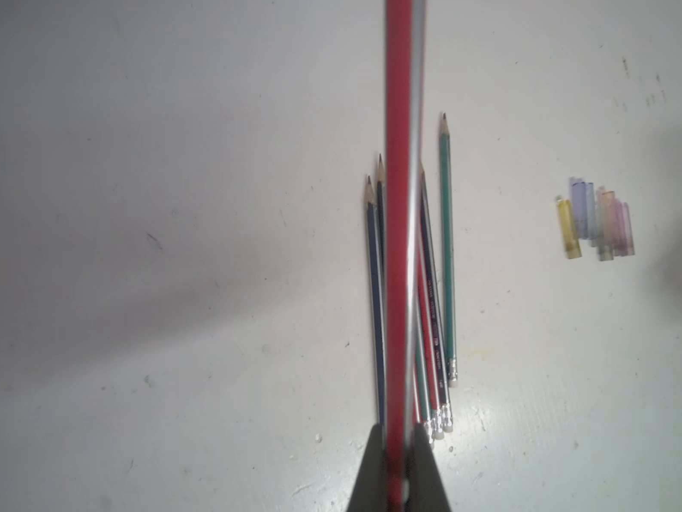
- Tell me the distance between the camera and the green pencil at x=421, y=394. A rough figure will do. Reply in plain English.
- 8 inches from the camera.
